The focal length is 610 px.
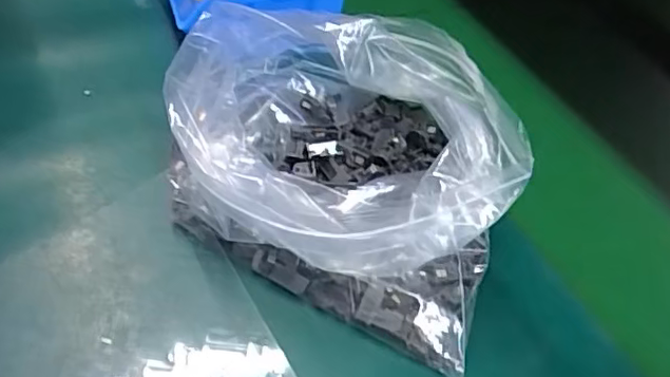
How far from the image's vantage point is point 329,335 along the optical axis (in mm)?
336

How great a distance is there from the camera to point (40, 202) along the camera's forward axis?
0.364 metres

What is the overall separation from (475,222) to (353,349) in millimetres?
95

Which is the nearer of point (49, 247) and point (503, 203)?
point (503, 203)

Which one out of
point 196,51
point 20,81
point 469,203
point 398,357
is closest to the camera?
point 469,203

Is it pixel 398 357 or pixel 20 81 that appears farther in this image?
pixel 20 81

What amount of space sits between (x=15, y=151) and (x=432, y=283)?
0.275 metres

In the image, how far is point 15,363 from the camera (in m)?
0.294

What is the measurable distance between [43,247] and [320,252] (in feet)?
0.542

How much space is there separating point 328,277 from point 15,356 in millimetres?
163

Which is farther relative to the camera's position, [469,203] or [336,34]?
[336,34]

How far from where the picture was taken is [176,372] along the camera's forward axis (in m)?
0.306

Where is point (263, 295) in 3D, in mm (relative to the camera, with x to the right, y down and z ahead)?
(-40, 60, 346)

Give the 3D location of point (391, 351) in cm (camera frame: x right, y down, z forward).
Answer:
(3.0, 8.6, 32.9)

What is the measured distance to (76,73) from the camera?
0.437 meters

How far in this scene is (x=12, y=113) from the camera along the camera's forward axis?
15.90 inches

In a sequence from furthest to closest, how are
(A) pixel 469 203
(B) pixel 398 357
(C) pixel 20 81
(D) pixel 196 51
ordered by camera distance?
(C) pixel 20 81 > (D) pixel 196 51 > (B) pixel 398 357 > (A) pixel 469 203

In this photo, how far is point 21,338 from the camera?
302mm

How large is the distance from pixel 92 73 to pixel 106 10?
0.263 feet

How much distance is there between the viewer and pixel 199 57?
36.5 centimetres

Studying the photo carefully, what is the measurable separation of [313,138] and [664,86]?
15.53 inches

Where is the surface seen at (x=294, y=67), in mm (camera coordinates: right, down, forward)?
(-27, -80, 404)

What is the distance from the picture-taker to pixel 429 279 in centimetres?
33.8
